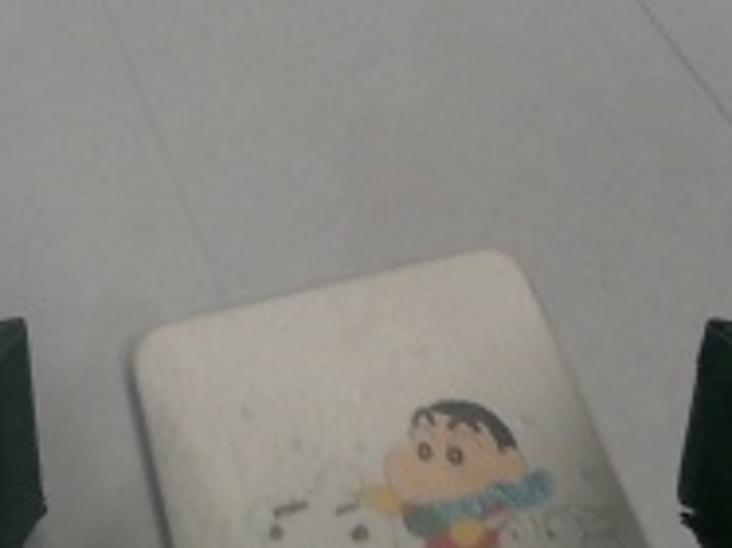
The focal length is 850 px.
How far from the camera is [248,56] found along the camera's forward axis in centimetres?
14.8

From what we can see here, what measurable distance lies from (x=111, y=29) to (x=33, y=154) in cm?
2.9

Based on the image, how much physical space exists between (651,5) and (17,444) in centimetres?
13.5

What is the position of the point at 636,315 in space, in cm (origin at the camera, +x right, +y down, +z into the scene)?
(4.0, 0.6, 13.2)

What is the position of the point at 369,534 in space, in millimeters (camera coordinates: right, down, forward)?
(0, 33, 106)

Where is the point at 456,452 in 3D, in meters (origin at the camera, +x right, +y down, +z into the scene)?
(0.012, 0.024, 0.113)

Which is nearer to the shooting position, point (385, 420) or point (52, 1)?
point (385, 420)

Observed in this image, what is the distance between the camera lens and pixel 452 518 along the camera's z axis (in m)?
0.109

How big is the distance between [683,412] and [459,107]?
60 millimetres

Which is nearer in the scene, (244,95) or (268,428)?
(268,428)

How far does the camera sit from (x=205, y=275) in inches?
5.00

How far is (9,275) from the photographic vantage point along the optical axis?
123 millimetres

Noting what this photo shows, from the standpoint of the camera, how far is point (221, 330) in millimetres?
118

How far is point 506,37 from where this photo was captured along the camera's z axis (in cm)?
15.6

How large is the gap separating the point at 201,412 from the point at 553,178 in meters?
0.069

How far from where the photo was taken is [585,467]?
0.375 feet

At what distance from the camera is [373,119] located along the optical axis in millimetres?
144

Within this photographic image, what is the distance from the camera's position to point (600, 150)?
0.479 ft

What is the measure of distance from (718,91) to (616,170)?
0.087 feet

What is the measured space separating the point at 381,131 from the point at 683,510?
0.241ft

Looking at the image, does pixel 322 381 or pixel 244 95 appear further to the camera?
pixel 244 95
